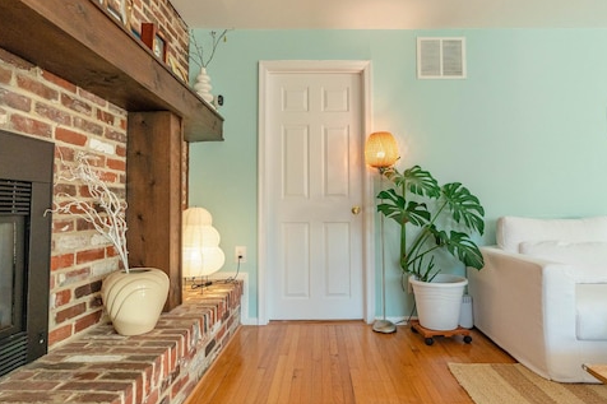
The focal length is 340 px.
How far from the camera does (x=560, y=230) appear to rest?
216cm

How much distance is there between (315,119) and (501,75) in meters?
1.48

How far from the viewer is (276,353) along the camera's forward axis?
2.05m

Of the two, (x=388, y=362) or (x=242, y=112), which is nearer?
(x=388, y=362)

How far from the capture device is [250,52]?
2615 millimetres

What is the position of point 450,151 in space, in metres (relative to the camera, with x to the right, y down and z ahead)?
(1.14, -0.39, 2.51)

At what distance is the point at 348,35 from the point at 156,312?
2.28 metres

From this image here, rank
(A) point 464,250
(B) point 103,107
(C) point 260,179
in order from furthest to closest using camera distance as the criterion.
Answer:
(C) point 260,179, (A) point 464,250, (B) point 103,107

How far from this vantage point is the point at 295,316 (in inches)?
104

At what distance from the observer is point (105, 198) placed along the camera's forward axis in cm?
159

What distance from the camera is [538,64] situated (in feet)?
8.11

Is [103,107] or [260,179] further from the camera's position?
[260,179]

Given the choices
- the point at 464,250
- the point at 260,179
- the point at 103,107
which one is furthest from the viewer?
the point at 260,179

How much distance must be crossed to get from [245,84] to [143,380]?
2084 millimetres

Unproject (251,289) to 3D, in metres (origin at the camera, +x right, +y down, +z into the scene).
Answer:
(-0.37, 0.66, 2.57)

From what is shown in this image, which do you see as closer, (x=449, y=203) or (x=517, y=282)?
(x=517, y=282)

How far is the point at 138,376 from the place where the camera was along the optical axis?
3.68 feet

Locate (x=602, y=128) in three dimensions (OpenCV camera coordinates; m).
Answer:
(2.30, -0.57, 2.41)

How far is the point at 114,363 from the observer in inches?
47.2

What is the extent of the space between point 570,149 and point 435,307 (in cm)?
164

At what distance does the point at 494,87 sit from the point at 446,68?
40 cm

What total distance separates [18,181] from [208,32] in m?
1.90

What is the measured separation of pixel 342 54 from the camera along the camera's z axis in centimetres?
257
